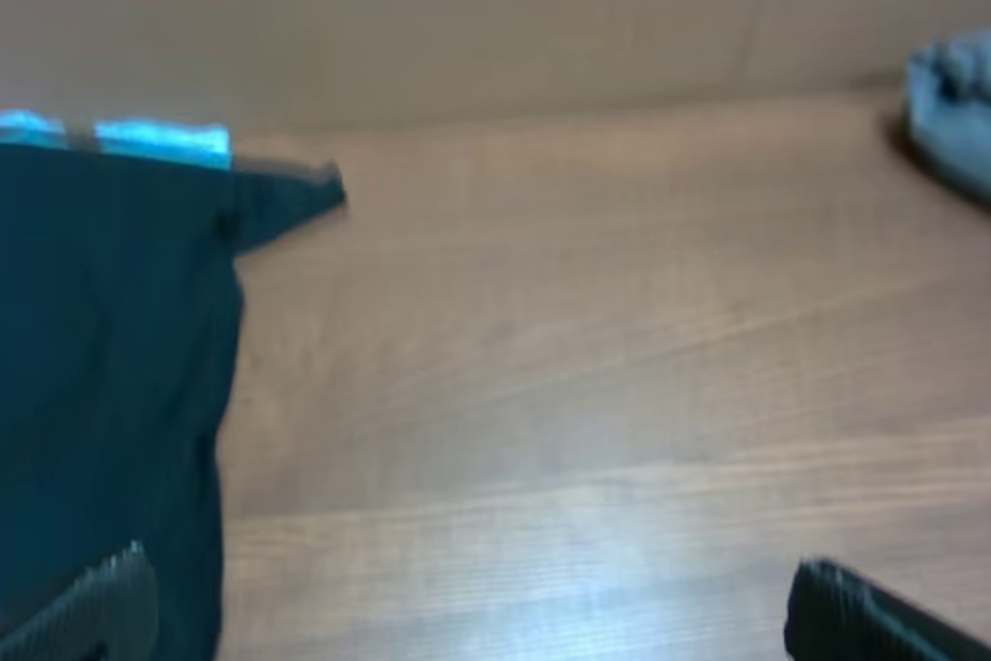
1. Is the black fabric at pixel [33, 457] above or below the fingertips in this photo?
In the photo, the black fabric at pixel [33, 457] is above the fingertips.
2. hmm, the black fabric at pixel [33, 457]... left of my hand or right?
For the black fabric at pixel [33, 457], it's left.
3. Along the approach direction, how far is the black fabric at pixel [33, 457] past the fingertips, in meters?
I'd say 0.250 meters.
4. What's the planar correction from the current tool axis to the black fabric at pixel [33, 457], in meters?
It's 0.261 meters to the left and 0.158 meters down in the gripper's frame.
